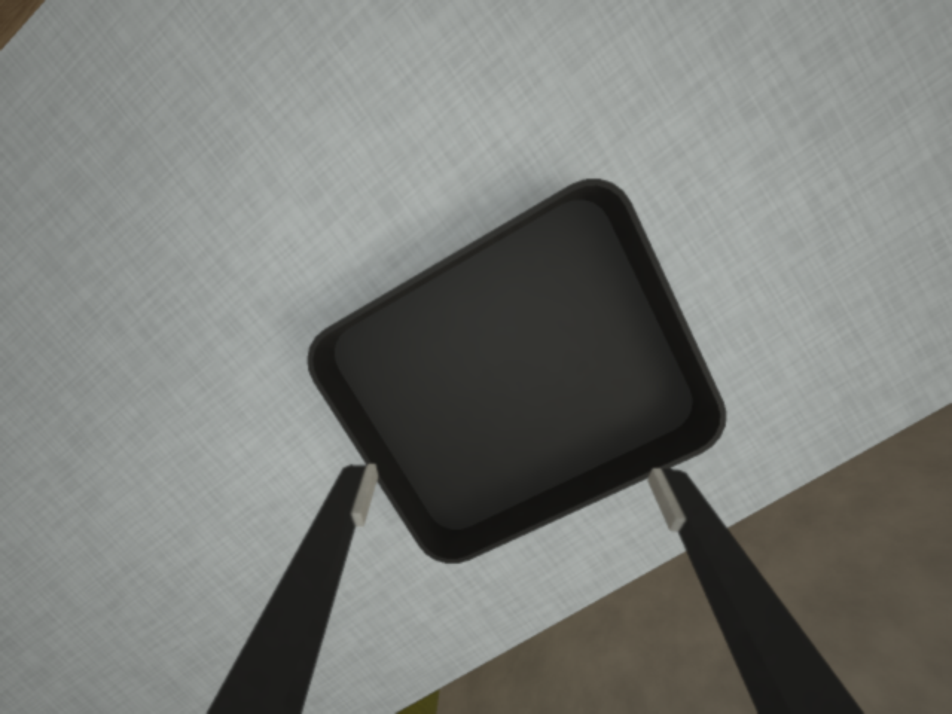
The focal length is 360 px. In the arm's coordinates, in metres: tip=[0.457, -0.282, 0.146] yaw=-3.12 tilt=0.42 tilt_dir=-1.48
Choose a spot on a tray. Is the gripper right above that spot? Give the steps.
Tray: pixel (521, 375)
Spot straight below the gripper: (501, 375)
Gap right in the image ≈ 0.012 m
Gap up in the image ≈ 0.001 m
Image right, in the arm's axes = (cos(yaw), sin(yaw)) = (cos(-3.12), sin(-3.12)) = (-1.000, -0.022)
Image up, in the arm's axes = (-sin(yaw), cos(yaw)) = (0.022, -1.000)
Move = gap right * image right + gap up * image up = 0.012 * (-1.000, -0.022) + 0.001 * (0.022, -1.000) = (-0.012, -0.001) m
Goal = tip + move = (0.457, -0.282) + (-0.012, -0.001) = (0.445, -0.283) m
Distance to move = sqrt((-0.012)^2 + (-0.001)^2) = 0.012 m
Lined up (within 0.02 m)? 0.012 < 0.02, so yes
